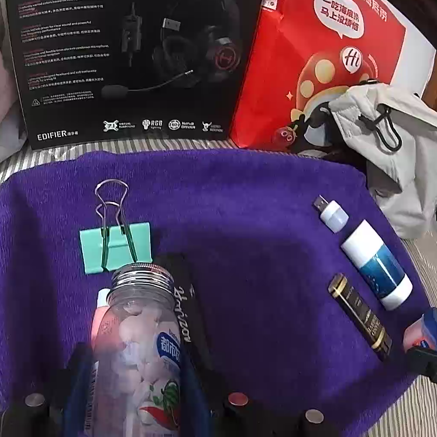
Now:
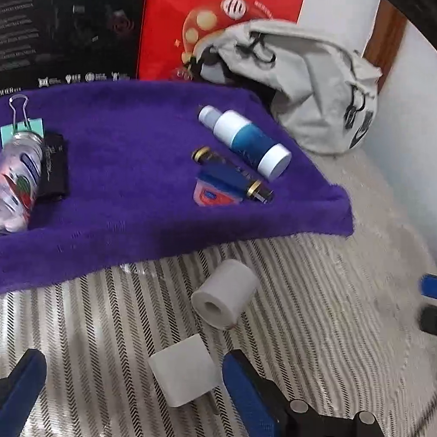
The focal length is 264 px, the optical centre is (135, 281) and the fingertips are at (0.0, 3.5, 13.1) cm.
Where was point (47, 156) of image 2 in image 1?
[178, 306]
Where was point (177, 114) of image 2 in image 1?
[293, 203]
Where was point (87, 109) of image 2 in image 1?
[195, 193]
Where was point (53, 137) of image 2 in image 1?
[176, 266]
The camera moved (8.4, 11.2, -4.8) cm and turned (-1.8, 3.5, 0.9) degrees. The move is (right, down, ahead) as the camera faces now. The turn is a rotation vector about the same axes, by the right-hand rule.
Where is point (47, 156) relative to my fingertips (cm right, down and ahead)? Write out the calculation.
Same point in image 1: (178, 306)
Lens distortion: too large to triangulate
Depth ≈ 18.9 cm
Right of the camera ≈ -7.1 cm
Down from the camera ≈ -10.2 cm
From the fingertips = (right, down, depth) − fingertips = (-7.1, -10.2, 18.9) − (0.0, 3.5, 13.1) = (-7.1, -13.7, 5.8) cm
Is that point where the fingertips would close? no
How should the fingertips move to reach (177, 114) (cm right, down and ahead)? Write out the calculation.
Same point in image 1: (293, 203)
Lens distortion: too large to triangulate
Depth ≈ 25.4 cm
Right of the camera ≈ 4.8 cm
Down from the camera ≈ -19.1 cm
From the fingertips = (right, down, depth) − fingertips = (4.8, -19.1, 25.4) − (0.0, 3.5, 13.1) = (4.8, -22.6, 12.3) cm
Is that point where the fingertips would close? no
